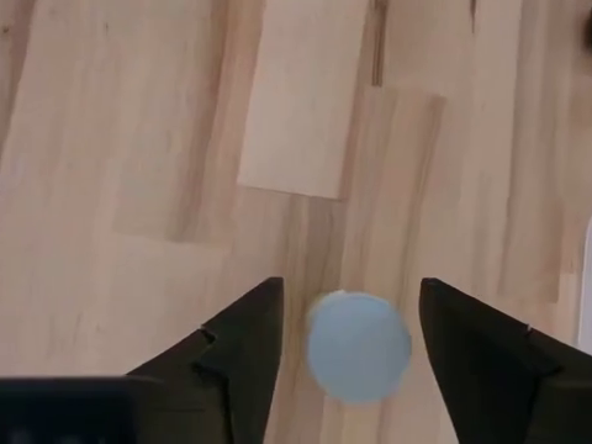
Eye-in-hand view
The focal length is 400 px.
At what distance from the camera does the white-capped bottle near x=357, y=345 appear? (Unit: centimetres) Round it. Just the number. 10
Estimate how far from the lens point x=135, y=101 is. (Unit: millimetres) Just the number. 169
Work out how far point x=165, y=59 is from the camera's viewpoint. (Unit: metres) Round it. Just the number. 0.17
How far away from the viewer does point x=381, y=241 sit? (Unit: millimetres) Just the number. 162
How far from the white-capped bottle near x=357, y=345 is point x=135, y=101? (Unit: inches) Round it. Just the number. 5
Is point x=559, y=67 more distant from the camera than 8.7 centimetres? Yes.
